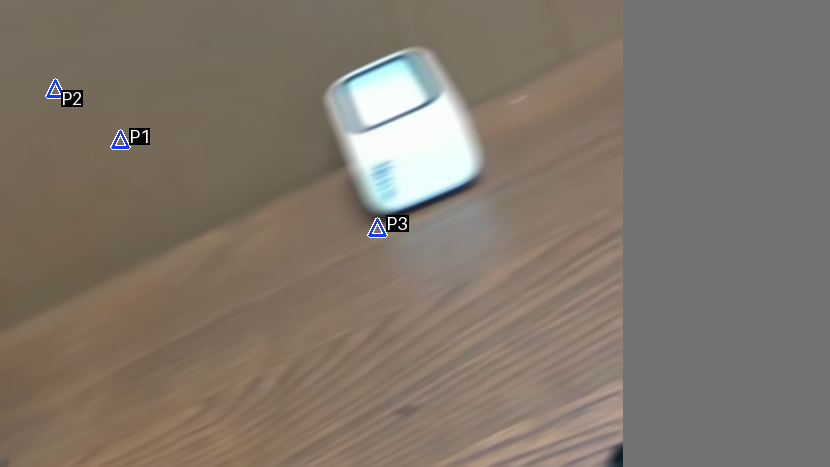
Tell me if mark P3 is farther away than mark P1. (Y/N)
N
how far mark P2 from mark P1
7.3 centimetres
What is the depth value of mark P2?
58.2 centimetres
